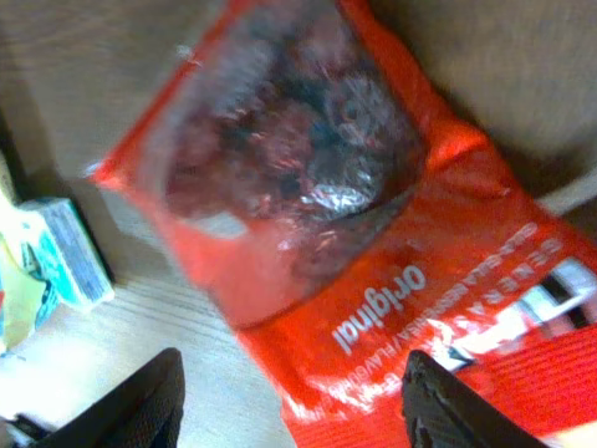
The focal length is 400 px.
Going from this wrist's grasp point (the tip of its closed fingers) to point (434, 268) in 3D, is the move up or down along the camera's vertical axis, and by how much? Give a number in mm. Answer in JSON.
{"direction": "up", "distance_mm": 21}

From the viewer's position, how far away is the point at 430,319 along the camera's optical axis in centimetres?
12.8

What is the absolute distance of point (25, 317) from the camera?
271mm

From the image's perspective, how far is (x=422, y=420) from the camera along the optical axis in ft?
0.266

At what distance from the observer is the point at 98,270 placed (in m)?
0.271

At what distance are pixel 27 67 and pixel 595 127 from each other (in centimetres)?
27.5

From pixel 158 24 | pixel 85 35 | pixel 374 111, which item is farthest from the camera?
pixel 85 35

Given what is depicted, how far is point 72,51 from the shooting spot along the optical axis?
204mm

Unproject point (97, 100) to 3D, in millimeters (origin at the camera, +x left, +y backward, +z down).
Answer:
(106, -210, -65)

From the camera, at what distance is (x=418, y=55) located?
0.123 meters

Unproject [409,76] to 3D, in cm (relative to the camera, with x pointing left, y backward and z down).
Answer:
(-3.4, -12.2, -4.4)

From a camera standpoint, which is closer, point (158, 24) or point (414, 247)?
point (414, 247)

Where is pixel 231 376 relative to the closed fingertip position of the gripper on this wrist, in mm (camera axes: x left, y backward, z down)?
(41, -162, 63)

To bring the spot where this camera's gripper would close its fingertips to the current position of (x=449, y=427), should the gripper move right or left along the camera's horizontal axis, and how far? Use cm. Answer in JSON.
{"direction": "right", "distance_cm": 2.7}

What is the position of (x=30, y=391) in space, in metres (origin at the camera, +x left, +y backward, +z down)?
(0.368, -0.544, 0.230)

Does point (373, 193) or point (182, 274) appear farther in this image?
point (182, 274)

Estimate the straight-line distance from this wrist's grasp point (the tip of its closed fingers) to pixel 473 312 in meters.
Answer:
0.062

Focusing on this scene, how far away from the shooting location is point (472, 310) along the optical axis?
0.402 feet

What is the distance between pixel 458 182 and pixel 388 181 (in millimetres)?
21

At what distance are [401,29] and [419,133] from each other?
0.105 feet

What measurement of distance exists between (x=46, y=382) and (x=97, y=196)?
0.369 m

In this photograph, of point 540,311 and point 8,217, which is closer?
point 540,311

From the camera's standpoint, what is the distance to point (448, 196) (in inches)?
4.96

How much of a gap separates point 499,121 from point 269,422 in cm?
22.3

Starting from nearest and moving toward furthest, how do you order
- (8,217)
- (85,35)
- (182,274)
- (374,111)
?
(374,111) → (85,35) → (182,274) → (8,217)

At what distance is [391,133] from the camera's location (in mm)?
127

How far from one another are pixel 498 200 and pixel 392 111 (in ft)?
0.136
